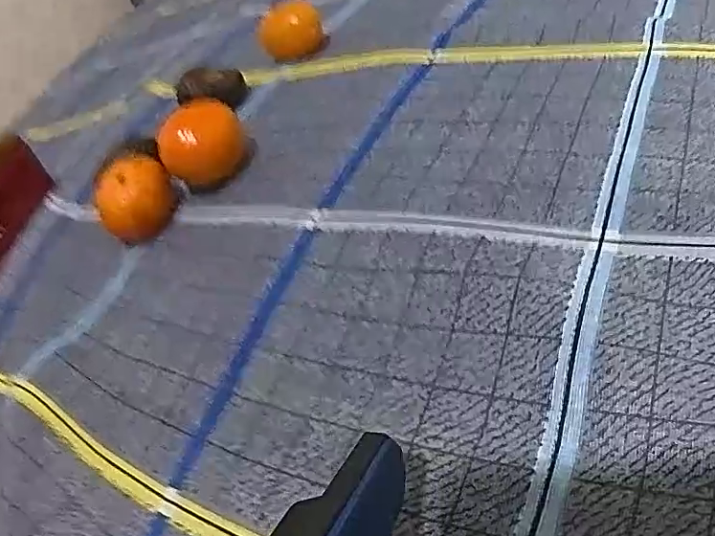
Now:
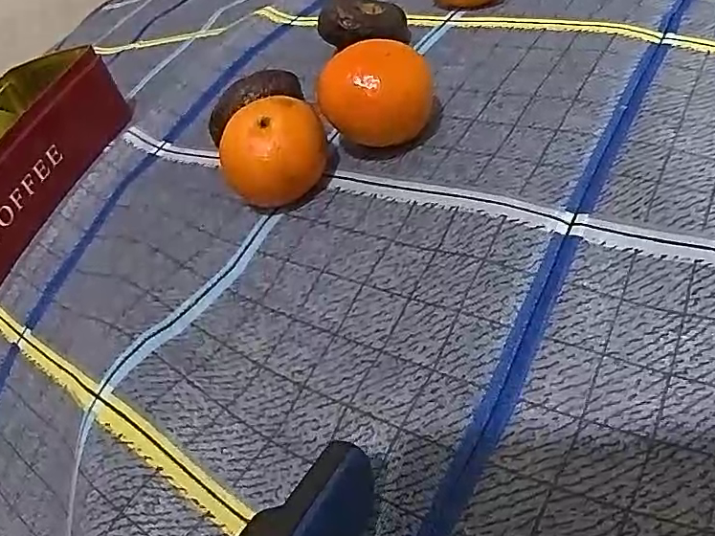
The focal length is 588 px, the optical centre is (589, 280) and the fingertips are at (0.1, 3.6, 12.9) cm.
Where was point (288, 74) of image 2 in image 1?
[151, 138]
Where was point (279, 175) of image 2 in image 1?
[133, 215]
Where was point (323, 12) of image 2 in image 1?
[179, 85]
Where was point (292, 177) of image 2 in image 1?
[143, 216]
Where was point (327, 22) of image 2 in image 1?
[180, 93]
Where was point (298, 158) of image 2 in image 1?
[146, 201]
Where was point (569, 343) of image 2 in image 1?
[304, 306]
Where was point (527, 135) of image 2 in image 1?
[309, 158]
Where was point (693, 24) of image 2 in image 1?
[460, 37]
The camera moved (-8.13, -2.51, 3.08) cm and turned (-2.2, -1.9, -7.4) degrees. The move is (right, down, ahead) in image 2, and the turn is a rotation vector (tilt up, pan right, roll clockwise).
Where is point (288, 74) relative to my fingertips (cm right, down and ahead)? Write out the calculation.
In image 1: (151, 138)
Lens distortion: too large to triangulate
Estimated depth ≈ 19.2 cm
Right of the camera ≈ -11.4 cm
Down from the camera ≈ -7.8 cm
Offset = (right, down, depth) − fingertips = (-11.4, -7.8, 19.2) − (0.1, 3.6, 12.9) = (-11.5, -11.4, 6.3) cm
Between the fingers? no
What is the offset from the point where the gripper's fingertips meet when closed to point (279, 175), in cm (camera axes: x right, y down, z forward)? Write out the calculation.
In image 1: (133, 215)
Lens distortion: too large to triangulate
Estimated depth ≈ 16.4 cm
Right of the camera ≈ -9.7 cm
Down from the camera ≈ -3.3 cm
Offset = (right, down, depth) − fingertips = (-9.7, -3.3, 16.4) − (0.1, 3.6, 12.9) = (-9.8, -6.9, 3.5) cm
Between the fingers? no
